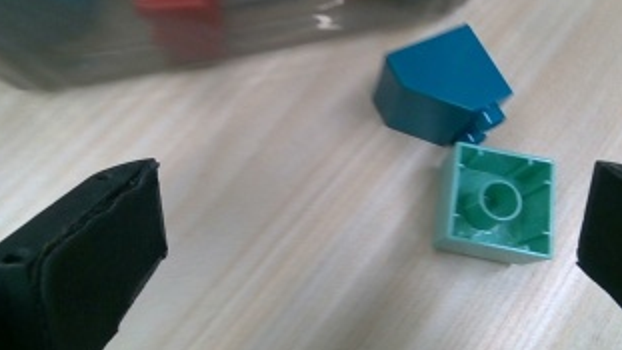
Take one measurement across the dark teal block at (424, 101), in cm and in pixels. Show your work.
Actual size ≈ 4.2 cm
Opposite edges: (385, 121), (496, 66)
Size in the image = sqrt((496 - 385)^2 + (121 - 66)^2) = 124 px
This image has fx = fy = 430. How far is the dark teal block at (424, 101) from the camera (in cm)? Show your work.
Depth = focal length * actual size / size in the image = 430 * 4.2 / 124 = 14.6 cm
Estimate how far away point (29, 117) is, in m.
0.160
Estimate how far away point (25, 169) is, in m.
0.153
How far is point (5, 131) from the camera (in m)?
0.158
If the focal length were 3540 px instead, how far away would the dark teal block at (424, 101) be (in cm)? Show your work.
Depth = focal length * actual size / size in the image = 3540 * 4.2 / 124 = 119.9 cm
